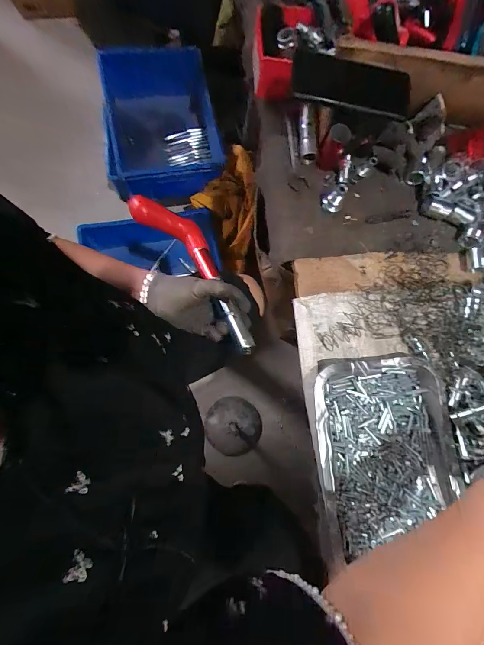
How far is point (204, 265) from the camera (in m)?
0.40
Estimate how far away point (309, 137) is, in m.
0.44
